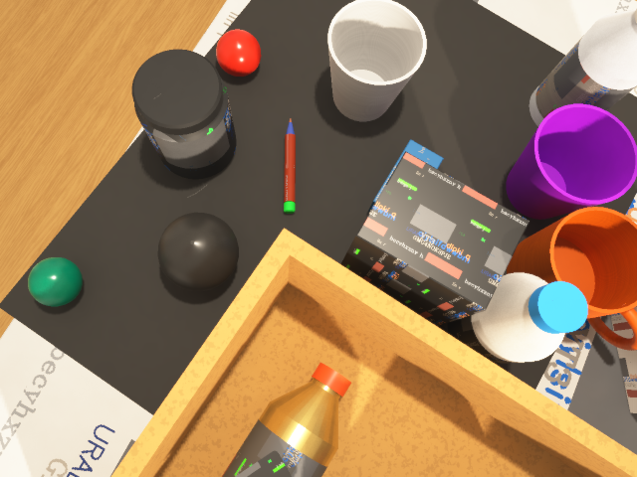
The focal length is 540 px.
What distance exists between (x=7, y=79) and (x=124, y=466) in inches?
46.56

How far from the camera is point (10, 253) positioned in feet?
3.698

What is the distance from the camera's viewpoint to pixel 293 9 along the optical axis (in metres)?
0.556

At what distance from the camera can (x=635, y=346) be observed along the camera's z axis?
1.424 ft

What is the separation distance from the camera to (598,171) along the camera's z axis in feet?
1.576

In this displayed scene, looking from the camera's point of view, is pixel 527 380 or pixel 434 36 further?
pixel 434 36

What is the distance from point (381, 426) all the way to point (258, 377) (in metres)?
0.113

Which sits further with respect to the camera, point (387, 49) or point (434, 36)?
point (434, 36)

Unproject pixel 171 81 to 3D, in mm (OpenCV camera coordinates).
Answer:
(-112, -119, 409)

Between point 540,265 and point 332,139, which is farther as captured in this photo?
point 332,139

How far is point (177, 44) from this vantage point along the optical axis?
4.179 ft

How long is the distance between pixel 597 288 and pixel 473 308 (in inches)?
8.69

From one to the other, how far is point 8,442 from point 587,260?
53.0 centimetres

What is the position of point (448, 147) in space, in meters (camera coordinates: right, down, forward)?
(0.128, -0.090, 0.529)

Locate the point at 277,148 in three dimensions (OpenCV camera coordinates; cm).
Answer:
(-4.0, -8.7, 51.7)

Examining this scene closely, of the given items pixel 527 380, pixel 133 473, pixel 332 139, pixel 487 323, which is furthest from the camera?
pixel 332 139

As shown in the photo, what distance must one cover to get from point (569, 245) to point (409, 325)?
0.766 ft

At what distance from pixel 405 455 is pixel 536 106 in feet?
1.156

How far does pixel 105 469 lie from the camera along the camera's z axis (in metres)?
0.438

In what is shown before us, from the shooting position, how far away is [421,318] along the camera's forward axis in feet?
1.196

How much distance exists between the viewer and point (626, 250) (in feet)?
1.483

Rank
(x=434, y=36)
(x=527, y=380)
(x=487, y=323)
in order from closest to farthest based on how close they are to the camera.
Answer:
(x=487, y=323)
(x=527, y=380)
(x=434, y=36)

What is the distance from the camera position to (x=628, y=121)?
0.549 metres
